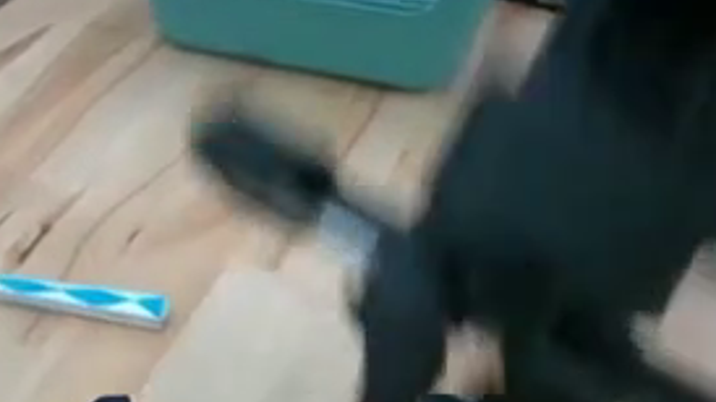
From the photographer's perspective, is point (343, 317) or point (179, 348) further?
point (343, 317)

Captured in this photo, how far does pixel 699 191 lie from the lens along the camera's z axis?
6.37 inches

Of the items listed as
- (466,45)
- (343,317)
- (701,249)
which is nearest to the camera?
(701,249)

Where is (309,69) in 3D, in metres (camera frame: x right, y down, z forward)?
(-0.029, -0.073, 0.486)

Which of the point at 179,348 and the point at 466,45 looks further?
the point at 466,45

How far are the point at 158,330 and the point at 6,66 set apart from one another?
21.0cm

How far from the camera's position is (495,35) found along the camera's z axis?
0.564 metres

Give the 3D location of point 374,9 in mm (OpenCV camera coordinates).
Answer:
(6, -98, 455)

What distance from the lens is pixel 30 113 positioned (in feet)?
1.381

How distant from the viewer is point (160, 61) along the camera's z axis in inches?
18.85

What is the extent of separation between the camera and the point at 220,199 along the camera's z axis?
1.292 feet

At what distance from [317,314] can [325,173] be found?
0.457ft

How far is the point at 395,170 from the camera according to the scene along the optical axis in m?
0.436

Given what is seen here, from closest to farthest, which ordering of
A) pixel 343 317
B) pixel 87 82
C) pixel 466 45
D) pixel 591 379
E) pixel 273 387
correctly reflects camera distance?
pixel 591 379, pixel 273 387, pixel 343 317, pixel 87 82, pixel 466 45

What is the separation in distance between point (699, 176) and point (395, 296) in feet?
0.235

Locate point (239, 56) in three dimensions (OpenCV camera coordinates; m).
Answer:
(-0.069, -0.082, 0.486)

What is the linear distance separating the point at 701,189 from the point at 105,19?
418 mm

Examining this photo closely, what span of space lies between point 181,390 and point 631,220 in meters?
0.189

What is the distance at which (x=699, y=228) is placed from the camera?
0.533 feet

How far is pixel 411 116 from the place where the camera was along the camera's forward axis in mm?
476

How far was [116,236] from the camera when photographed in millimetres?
362

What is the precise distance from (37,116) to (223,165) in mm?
242
